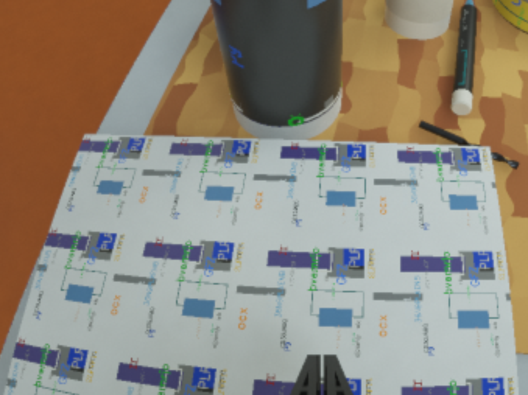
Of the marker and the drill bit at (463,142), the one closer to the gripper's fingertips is the drill bit.
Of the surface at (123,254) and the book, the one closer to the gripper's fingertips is the book.
